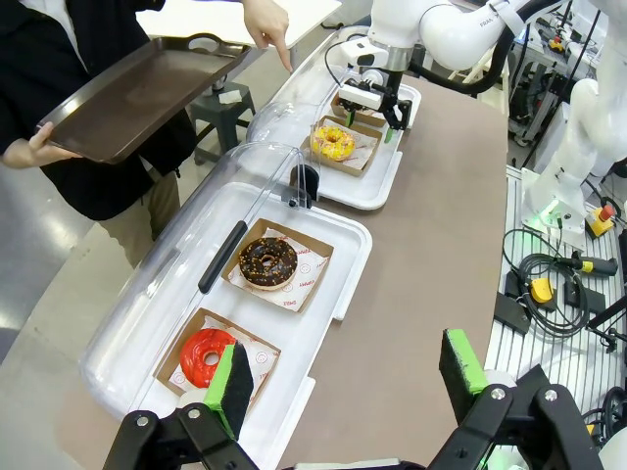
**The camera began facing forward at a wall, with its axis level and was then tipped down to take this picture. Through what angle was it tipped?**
56°

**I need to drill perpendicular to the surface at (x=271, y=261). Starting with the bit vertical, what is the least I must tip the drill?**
4°

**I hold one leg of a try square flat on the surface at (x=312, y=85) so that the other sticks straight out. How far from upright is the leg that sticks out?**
15°

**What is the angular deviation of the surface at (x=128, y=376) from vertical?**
79°

